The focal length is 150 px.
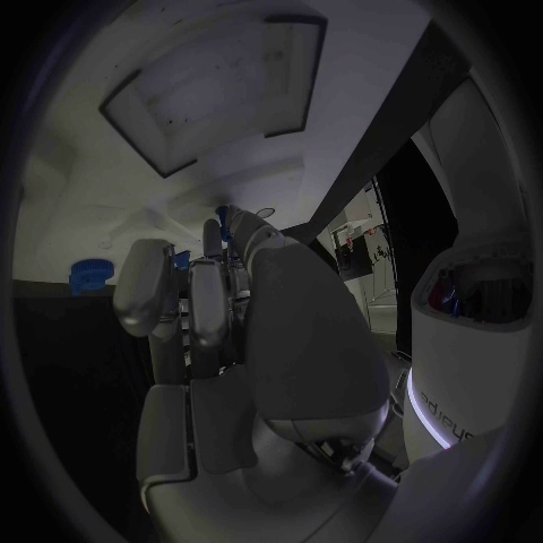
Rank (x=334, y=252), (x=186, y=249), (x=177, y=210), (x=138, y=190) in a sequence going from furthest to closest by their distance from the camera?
1. (x=334, y=252)
2. (x=186, y=249)
3. (x=177, y=210)
4. (x=138, y=190)

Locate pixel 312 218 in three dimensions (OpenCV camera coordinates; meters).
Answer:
(0.081, -0.075, 0.262)

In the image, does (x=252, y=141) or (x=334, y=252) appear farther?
(x=334, y=252)

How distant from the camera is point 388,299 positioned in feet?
9.54

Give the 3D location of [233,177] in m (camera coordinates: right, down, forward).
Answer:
(-0.024, -0.053, 0.097)

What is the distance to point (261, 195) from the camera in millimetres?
125

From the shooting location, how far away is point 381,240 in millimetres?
2596

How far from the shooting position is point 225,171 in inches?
3.59

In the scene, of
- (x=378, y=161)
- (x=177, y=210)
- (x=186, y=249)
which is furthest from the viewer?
(x=186, y=249)

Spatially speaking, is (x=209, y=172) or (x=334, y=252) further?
(x=334, y=252)

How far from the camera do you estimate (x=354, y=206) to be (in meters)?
1.35

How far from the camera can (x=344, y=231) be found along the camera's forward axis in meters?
1.45

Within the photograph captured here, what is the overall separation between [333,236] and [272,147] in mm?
1529

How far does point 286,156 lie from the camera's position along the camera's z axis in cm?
9.5

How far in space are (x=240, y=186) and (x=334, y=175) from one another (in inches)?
3.96

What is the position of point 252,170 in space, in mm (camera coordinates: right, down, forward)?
(-10, -56, 98)

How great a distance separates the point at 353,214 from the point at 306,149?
5.011ft

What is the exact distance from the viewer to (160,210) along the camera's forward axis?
0.320ft

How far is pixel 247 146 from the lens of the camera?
0.08 m

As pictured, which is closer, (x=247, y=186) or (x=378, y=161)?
(x=247, y=186)

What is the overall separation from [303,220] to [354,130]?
166 mm

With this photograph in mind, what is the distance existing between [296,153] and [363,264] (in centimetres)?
175.5

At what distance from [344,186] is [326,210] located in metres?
0.07
